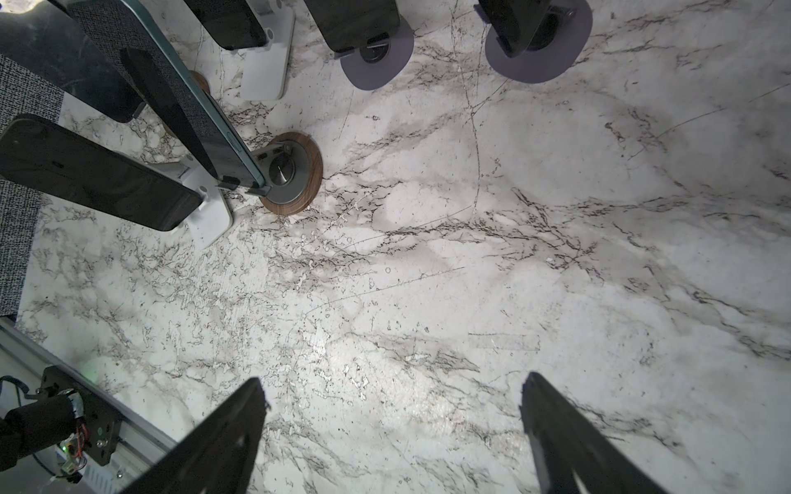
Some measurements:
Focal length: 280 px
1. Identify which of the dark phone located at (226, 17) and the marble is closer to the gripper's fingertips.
the marble
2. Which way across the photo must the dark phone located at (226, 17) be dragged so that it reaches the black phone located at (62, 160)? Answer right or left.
left
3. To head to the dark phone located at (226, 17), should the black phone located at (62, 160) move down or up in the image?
up
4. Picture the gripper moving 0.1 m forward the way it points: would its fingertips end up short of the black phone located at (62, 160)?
yes
